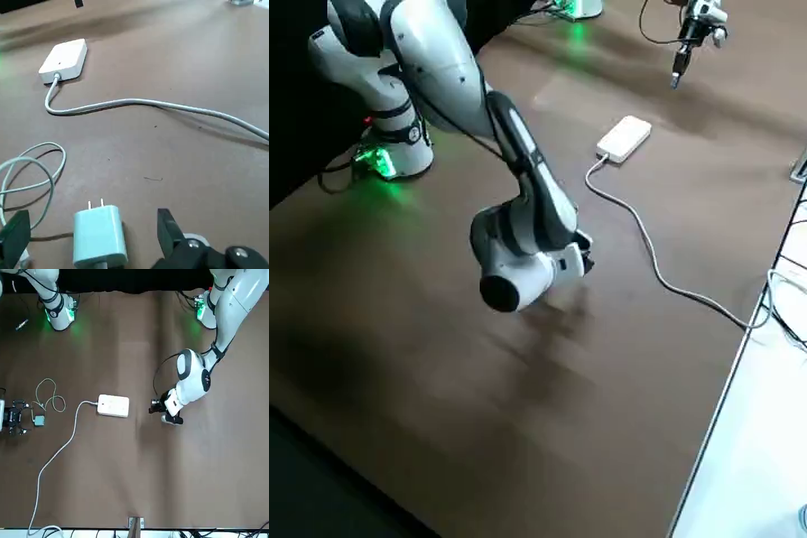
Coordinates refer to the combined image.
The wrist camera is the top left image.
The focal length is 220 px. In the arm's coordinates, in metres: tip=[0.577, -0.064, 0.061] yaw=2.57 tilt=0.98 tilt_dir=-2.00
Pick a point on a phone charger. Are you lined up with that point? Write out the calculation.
Phone charger: pixel (100, 237)
Spot straight below the gripper: (105, 231)
Gap right in the image ≈ -0.005 m
Gap up in the image ≈ -0.004 m
Image right, in the arm's axes = (cos(yaw), sin(yaw)) = (cos(2.57), sin(2.57)) = (-0.841, 0.541)
Image up, in the arm's axes = (-sin(yaw), cos(yaw)) = (-0.541, -0.841)
Move = gap right × image right + gap up × image up = -0.005 × (-0.841, 0.541) + (-0.004) × (-0.541, -0.841) = (0.006, 0.001) m
Target = tip + move = (0.577, -0.064) + (0.006, 0.001) = (0.583, -0.063) m
Distance to move = √(0.006² + 0.001²) = 0.006 m
Lined up (within 0.02 m)? 0.006 < 0.02, so yes
